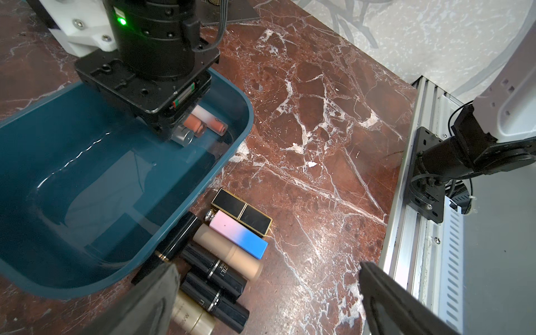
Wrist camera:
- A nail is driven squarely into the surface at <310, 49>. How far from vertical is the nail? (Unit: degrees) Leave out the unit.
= 0
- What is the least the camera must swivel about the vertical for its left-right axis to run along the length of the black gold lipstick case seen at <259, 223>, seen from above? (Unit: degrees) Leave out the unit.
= 28
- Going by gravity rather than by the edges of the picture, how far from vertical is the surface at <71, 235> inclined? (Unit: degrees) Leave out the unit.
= 89
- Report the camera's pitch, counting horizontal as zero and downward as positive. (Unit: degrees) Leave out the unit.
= 60
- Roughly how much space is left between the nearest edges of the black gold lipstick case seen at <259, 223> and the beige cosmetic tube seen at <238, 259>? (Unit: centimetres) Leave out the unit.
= 2.2
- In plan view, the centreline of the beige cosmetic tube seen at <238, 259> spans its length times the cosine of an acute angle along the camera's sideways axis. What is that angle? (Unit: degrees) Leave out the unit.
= 30
